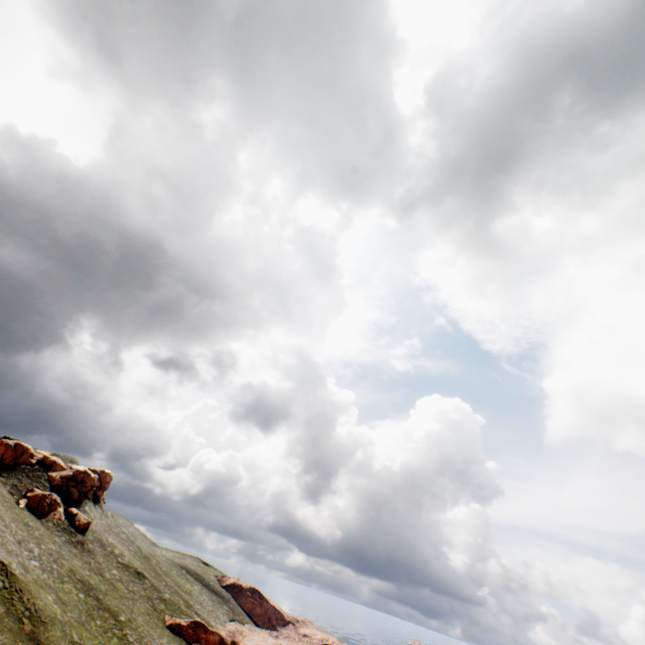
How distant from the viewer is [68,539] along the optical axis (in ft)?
188

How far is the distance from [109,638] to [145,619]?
14580 mm

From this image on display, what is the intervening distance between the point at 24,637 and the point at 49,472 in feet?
156

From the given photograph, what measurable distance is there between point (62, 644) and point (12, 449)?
47592 millimetres

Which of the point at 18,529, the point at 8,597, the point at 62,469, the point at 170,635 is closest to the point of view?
the point at 8,597

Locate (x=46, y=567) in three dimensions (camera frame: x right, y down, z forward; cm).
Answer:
(-3889, 3462, 4550)

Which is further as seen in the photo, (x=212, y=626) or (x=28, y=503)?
(x=212, y=626)

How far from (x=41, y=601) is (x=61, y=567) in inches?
632

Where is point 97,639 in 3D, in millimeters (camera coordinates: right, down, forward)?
(-27741, 39036, 39719)

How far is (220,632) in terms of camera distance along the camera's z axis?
65.1 metres

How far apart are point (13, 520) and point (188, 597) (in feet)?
154

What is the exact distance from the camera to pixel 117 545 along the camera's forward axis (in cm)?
6938

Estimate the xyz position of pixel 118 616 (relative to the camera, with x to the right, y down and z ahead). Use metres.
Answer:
(-30.38, 43.72, 48.00)

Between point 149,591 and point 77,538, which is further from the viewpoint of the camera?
point 149,591

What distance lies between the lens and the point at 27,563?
4138cm

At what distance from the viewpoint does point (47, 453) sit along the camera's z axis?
71500 mm

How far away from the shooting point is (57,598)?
40.5 meters

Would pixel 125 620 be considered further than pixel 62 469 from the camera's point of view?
No

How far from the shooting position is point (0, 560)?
35.1 meters

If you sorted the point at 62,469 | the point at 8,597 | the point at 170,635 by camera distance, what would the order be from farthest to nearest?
the point at 62,469 > the point at 170,635 > the point at 8,597

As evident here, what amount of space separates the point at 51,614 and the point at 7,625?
6.51 metres

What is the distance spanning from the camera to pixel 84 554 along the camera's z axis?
2250 inches

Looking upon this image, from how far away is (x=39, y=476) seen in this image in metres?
65.2
